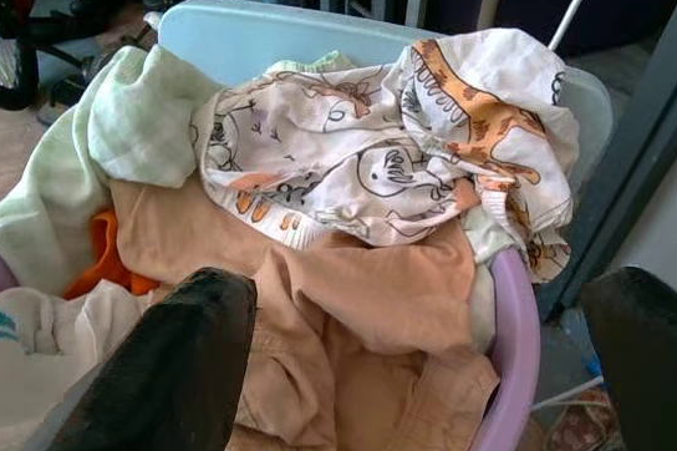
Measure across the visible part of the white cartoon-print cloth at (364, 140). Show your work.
Physical size ≈ 26.5 cm
Edges: (192, 126), (574, 159)
Size in the image = √((574 - 192)² + (159 - 126)²) = 383 px
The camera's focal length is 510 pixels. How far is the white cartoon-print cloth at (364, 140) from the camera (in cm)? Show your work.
Distance = focal length · physical size / size in the image = 510 · 26.5 / 383 = 35.3 cm
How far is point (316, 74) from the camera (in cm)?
38.2
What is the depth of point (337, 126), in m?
0.35
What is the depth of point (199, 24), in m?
0.41
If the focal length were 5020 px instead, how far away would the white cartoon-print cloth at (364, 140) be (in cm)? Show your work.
Distance = focal length · physical size / size in the image = 5020 · 26.5 / 383 = 347.3 cm
